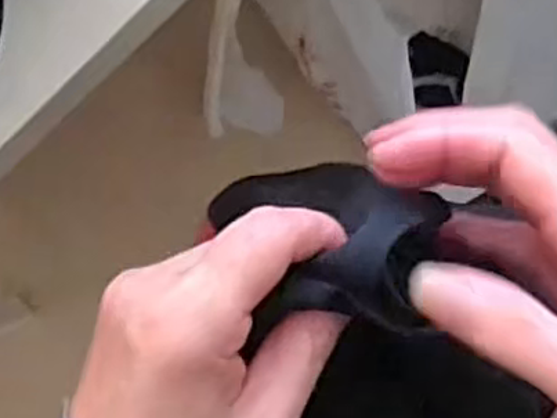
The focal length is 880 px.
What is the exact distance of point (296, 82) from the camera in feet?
3.678

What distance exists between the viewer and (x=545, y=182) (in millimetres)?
258

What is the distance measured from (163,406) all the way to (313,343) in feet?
0.177

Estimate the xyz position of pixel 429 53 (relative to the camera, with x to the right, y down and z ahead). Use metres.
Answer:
(0.203, -0.209, 1.168)

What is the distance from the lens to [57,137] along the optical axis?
105.8 cm

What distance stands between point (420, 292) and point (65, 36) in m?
0.302

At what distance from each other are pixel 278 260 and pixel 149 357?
0.152 feet

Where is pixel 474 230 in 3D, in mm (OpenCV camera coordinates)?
(74, 8, 337)

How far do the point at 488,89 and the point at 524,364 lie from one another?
2.689ft

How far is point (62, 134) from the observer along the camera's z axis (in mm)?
1067

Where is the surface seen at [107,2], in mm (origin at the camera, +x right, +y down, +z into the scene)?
(-96, -115, 479)

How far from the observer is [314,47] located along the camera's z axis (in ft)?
3.392

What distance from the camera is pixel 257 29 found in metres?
1.105

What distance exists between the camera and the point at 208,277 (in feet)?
0.840

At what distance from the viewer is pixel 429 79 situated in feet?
3.833

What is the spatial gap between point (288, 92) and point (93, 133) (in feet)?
0.828

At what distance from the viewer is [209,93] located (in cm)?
108.4
